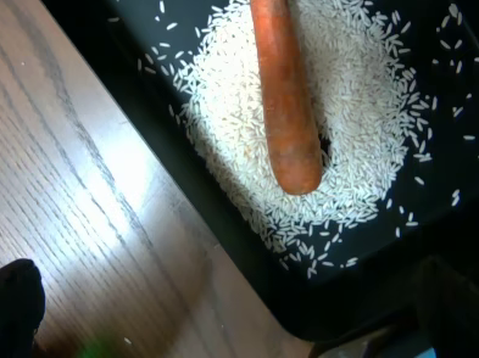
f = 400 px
What's the remaining forward stroke to the carrot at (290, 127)?
(1) 11.8 cm
(2) 18.6 cm
=> 1
Work out how far left or right the carrot is from the claw.
(1) left 3.5 cm
(2) right 3.5 cm
=> 2
